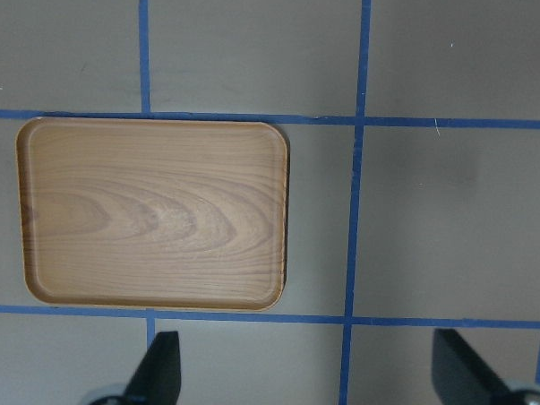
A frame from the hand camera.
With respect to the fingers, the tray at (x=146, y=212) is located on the left.
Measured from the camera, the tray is 0.489m away.
